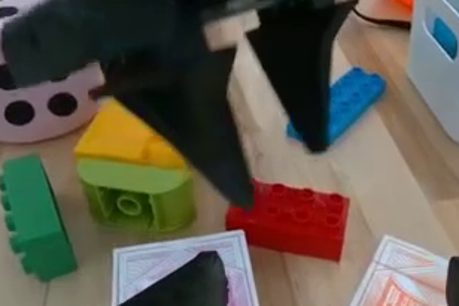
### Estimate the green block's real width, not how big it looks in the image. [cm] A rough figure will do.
About 3 centimeters

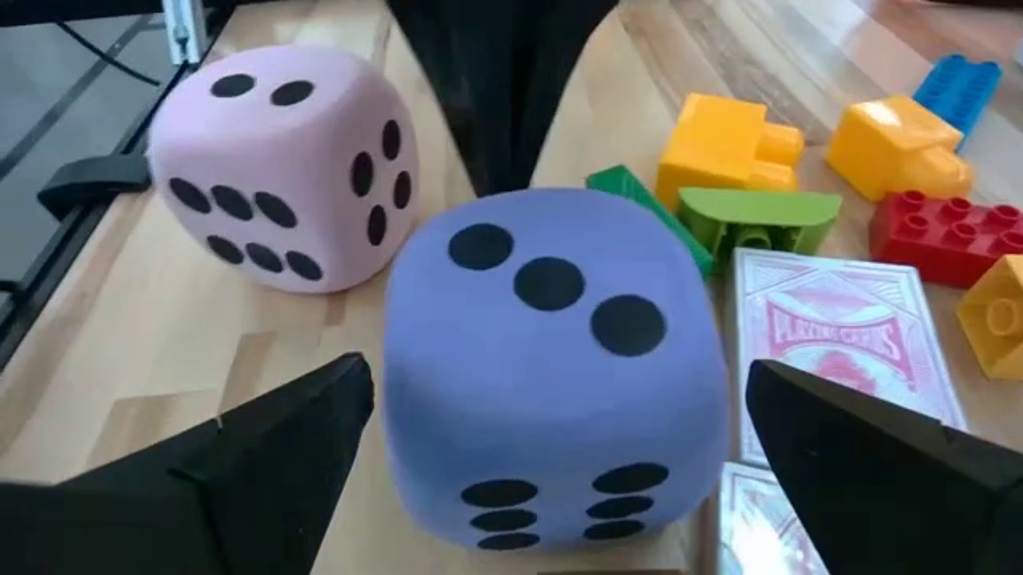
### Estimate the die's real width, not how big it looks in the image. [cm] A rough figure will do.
About 8 centimeters

